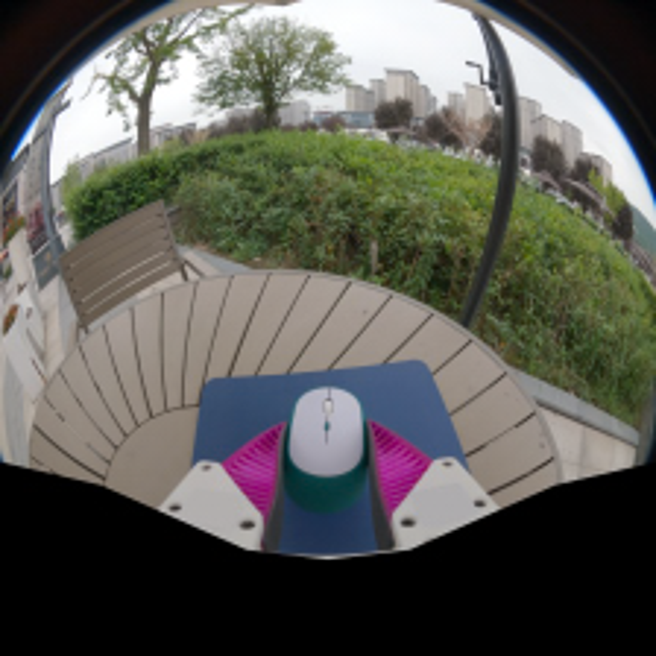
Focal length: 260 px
How far does the surface at <511, 273> lie from the point of view of this shot? Roughly is fine.
109 cm.
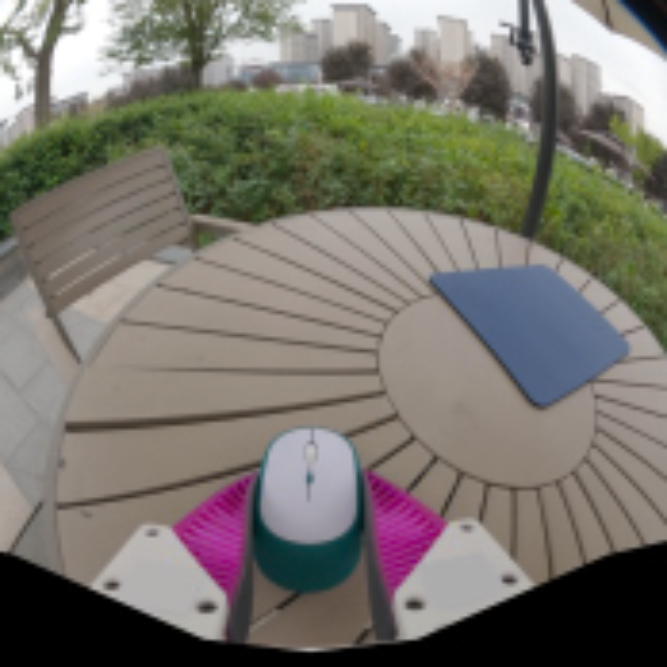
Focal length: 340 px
How far does the surface at <90, 331> lie from the point of view of this shot? Roughly is fine.
141 cm.
